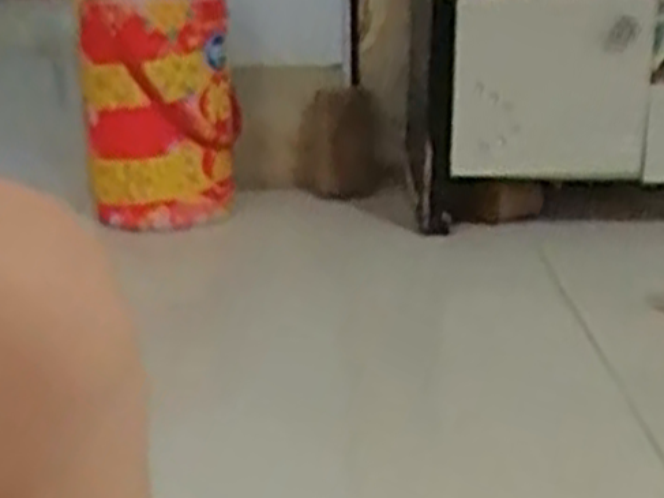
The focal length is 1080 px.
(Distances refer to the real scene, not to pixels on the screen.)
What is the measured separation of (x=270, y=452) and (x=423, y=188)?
485 mm

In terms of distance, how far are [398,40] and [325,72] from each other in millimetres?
211

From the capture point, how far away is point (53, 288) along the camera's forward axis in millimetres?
390

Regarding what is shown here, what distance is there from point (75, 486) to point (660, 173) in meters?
1.49

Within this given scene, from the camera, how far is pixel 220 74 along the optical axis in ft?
5.88

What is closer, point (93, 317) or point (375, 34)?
point (93, 317)

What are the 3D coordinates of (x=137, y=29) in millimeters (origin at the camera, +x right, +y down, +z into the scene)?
(-305, -344, 1686)

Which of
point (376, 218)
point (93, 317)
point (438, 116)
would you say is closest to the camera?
point (93, 317)

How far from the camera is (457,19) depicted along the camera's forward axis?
5.256 ft

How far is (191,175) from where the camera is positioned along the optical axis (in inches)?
72.44

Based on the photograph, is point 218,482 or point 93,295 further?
point 218,482

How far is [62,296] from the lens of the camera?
0.39m

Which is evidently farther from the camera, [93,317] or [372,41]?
[372,41]

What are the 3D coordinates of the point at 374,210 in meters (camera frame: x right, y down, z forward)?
(0.074, -0.067, 1.907)

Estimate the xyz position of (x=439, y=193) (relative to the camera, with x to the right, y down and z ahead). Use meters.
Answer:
(0.167, -0.087, 1.700)

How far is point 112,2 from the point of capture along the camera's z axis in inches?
66.79

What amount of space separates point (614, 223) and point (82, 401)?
5.222 feet

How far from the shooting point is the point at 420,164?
1.79 m

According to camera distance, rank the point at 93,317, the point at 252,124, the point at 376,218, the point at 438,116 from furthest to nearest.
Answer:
the point at 252,124, the point at 376,218, the point at 438,116, the point at 93,317

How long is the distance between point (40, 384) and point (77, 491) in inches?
1.86

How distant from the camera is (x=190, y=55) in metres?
1.74

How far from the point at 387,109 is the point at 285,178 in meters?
0.34

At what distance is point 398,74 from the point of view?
1844 mm
